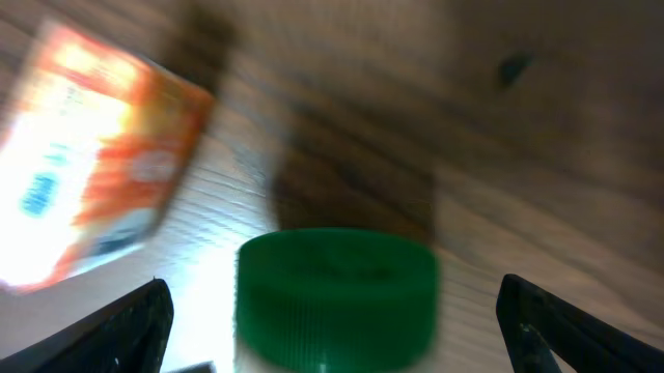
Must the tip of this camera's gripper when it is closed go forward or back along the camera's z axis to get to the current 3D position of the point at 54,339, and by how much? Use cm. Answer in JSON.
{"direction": "back", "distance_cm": 3.1}

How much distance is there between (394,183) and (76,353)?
11.7cm

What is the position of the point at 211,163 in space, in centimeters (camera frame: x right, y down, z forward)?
(-5.1, -0.9, 14.6)

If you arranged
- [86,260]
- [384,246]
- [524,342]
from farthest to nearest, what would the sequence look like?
[384,246]
[86,260]
[524,342]

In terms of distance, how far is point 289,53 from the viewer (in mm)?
140

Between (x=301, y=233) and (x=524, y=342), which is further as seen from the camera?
(x=301, y=233)

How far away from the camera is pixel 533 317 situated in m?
0.078

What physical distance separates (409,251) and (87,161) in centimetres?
11.7

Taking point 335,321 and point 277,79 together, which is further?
point 277,79

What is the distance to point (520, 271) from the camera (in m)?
0.148

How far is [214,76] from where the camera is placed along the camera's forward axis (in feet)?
0.465

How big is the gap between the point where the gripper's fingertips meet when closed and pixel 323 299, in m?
0.003

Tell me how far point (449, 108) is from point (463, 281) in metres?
0.076

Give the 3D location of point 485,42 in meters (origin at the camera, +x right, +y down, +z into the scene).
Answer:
(0.065, -0.059, 0.139)

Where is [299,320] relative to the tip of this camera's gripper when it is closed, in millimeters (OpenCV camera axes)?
(-8, 4, 0)

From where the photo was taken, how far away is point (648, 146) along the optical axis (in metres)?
0.142

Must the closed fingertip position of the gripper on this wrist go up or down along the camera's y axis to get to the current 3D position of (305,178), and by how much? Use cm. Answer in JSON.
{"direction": "up", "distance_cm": 3.8}

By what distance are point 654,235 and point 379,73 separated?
139mm

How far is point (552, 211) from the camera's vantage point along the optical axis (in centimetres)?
14.5

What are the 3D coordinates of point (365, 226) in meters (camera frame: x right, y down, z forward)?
(0.016, 0.018, 0.147)

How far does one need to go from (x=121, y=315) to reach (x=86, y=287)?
102mm

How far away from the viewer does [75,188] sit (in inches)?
3.75

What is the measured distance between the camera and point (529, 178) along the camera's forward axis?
0.144m

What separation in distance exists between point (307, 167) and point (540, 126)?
100 millimetres

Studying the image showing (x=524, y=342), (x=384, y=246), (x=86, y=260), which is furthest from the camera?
(x=384, y=246)

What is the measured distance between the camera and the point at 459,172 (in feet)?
0.473

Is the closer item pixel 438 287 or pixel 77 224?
pixel 77 224
